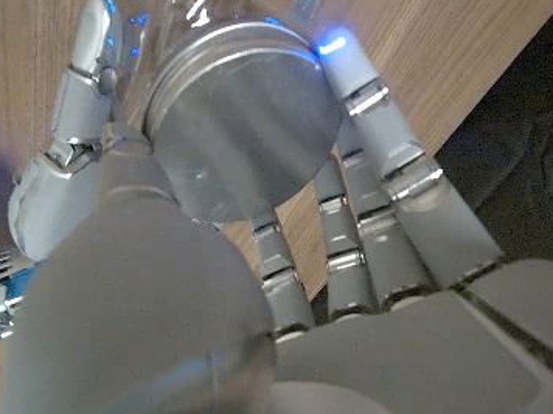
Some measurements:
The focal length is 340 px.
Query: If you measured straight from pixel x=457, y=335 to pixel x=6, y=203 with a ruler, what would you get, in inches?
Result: Roughly 10.9 inches.
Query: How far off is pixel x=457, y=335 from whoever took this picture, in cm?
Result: Roughly 5.9 centimetres.
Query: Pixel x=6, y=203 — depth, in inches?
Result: Roughly 9.2 inches.
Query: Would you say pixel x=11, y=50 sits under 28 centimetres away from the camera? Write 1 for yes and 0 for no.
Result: 1
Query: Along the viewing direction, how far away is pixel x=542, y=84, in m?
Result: Roughly 0.334 metres.
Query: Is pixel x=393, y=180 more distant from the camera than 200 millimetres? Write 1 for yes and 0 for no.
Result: 0
